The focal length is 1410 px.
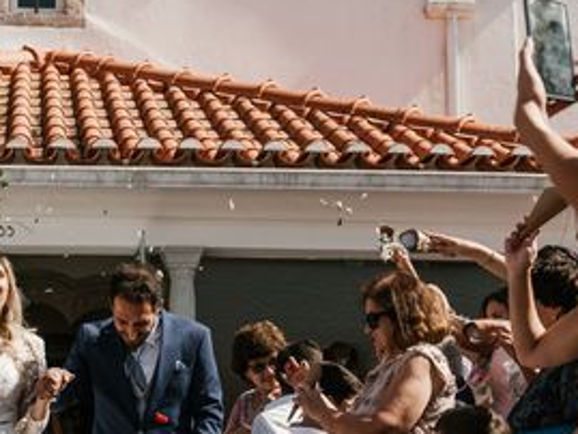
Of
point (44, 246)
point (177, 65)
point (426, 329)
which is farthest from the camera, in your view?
point (177, 65)

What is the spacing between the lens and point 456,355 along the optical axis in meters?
6.60

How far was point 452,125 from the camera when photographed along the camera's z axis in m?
13.5

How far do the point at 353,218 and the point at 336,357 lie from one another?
2.84 meters

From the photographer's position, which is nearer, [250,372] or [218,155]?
[250,372]

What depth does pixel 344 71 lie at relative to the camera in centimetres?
1761

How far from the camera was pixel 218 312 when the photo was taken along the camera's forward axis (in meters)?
11.9

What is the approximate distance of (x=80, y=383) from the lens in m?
7.05

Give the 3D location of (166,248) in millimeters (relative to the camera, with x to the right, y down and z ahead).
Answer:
(-1003, 254, 11568)

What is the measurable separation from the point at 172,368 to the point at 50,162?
185 inches

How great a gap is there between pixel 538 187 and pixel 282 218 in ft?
6.89

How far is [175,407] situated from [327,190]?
16.2 feet

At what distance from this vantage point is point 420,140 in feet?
41.2

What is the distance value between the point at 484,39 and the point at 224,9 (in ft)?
10.7

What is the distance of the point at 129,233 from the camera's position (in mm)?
11532

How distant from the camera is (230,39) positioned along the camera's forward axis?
1760 cm

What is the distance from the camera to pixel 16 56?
16073 mm

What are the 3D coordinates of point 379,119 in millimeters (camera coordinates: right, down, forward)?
(855, -926, 13722)

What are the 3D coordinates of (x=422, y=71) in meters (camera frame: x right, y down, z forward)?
(1.62, -1.77, 17.71)

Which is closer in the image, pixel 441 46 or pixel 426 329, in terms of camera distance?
pixel 426 329

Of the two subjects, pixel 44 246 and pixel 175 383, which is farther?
pixel 44 246

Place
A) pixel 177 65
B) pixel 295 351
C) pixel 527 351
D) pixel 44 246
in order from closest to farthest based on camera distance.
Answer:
pixel 527 351, pixel 295 351, pixel 44 246, pixel 177 65

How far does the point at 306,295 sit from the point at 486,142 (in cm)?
231
